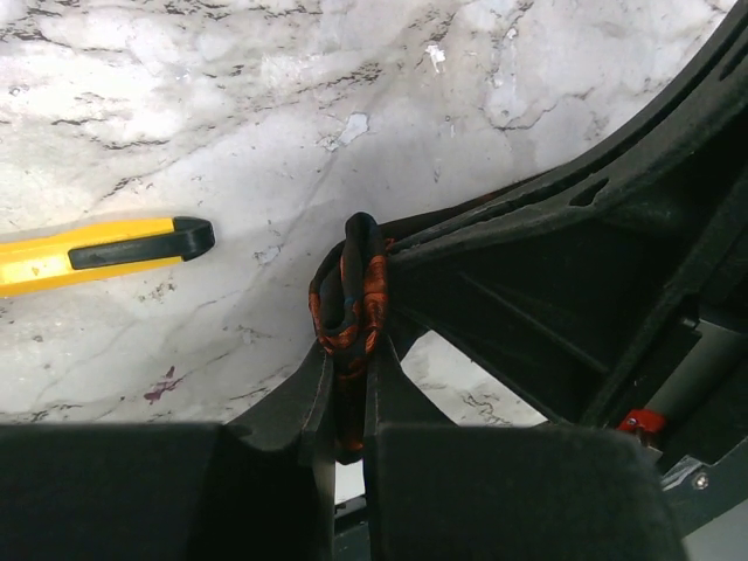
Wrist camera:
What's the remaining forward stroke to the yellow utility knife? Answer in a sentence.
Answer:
The approach-axis offset between the TCP and the yellow utility knife is 0.9 cm.
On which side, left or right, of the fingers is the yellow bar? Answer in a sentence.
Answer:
Relative to the end effector, the yellow bar falls on the left.
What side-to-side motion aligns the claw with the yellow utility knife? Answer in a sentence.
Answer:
With respect to the gripper tips, the lateral displacement of the yellow utility knife is 7.4 cm left.
